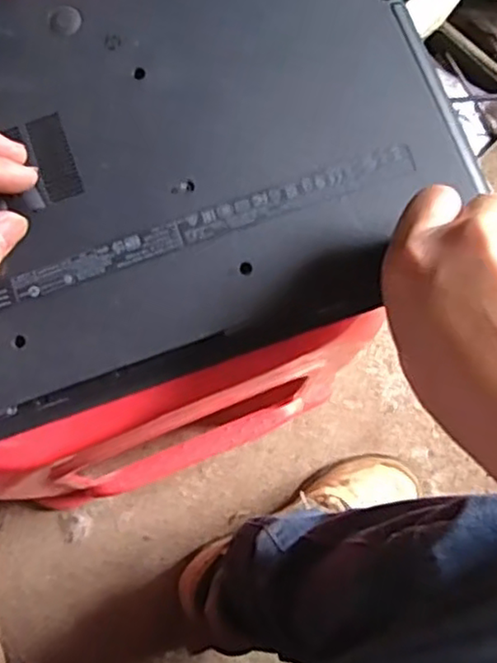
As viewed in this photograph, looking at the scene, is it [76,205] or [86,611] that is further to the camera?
[86,611]

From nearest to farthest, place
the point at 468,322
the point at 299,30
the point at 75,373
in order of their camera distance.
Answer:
the point at 468,322 → the point at 75,373 → the point at 299,30

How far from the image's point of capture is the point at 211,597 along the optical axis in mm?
634

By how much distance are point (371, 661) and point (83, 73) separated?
1.097ft

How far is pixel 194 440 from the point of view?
62.3 centimetres

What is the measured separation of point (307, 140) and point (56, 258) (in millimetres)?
136

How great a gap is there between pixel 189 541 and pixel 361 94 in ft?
1.899

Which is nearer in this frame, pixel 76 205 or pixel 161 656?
pixel 76 205

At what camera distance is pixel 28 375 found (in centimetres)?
29.4

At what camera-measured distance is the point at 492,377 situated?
0.795ft

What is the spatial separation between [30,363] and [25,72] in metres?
0.146

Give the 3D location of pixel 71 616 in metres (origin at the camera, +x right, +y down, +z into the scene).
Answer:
(-0.197, 0.310, 0.733)

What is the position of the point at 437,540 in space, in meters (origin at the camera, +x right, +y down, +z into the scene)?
(0.097, 0.109, 0.374)

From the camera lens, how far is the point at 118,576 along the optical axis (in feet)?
2.461

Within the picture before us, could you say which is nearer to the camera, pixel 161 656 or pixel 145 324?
pixel 145 324

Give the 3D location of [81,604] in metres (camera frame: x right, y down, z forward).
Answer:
(-0.188, 0.298, 0.737)

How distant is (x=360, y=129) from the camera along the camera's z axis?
32.8 cm

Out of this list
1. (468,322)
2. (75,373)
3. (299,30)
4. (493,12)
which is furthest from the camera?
(493,12)

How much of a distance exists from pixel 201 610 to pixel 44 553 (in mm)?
213

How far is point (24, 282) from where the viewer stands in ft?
0.982

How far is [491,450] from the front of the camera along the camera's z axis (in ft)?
0.820

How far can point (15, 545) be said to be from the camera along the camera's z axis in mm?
742

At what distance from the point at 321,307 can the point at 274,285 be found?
30mm
